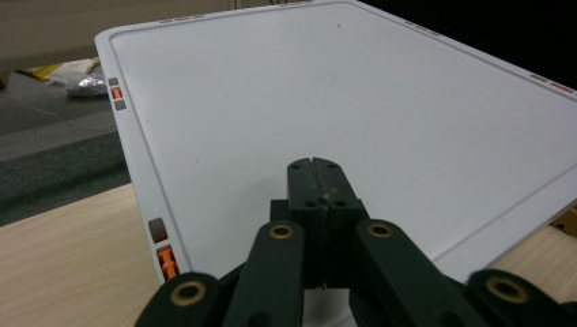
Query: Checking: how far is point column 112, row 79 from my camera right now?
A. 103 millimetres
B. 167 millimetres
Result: B
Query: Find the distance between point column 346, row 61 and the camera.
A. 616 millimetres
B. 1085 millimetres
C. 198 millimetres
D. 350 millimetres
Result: C
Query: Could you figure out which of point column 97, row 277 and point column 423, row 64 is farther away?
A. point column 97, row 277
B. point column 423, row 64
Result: A
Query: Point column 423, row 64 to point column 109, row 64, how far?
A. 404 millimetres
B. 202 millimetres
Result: B
